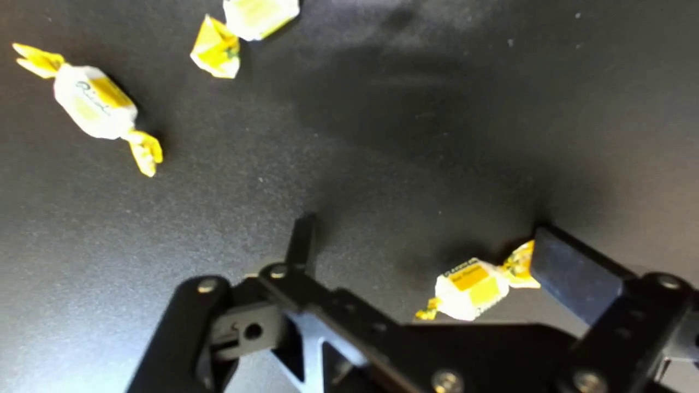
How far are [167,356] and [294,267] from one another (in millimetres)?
44

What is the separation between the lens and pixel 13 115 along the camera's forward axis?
153 mm

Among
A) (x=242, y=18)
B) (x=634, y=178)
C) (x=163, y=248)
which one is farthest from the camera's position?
(x=163, y=248)

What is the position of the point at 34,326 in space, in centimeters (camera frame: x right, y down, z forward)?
(-15.2, 6.2, 19.3)

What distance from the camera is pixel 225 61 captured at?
12.6cm

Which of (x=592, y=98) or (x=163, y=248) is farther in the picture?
(x=163, y=248)

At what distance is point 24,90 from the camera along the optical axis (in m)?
0.148

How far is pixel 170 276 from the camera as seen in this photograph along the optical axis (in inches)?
6.86

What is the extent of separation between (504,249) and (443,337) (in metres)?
0.077

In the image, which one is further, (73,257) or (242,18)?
(73,257)

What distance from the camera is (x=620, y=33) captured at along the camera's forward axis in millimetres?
125

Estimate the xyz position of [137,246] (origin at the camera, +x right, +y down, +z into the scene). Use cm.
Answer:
(-9.1, 2.1, 17.0)

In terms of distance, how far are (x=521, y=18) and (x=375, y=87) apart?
50mm

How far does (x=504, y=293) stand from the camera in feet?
0.491

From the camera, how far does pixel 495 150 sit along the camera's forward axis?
142 mm

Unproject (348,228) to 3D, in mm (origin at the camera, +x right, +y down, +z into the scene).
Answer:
(-2, 12, 158)

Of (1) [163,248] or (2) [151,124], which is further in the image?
(1) [163,248]

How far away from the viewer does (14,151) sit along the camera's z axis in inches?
6.23

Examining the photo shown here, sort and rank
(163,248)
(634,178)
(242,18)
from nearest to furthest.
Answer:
(242,18), (634,178), (163,248)

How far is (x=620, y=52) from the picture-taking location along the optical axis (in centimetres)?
12.7

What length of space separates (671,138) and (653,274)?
4.9 centimetres

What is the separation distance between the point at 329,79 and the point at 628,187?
11.2 centimetres

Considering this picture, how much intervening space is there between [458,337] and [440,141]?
0.073 meters
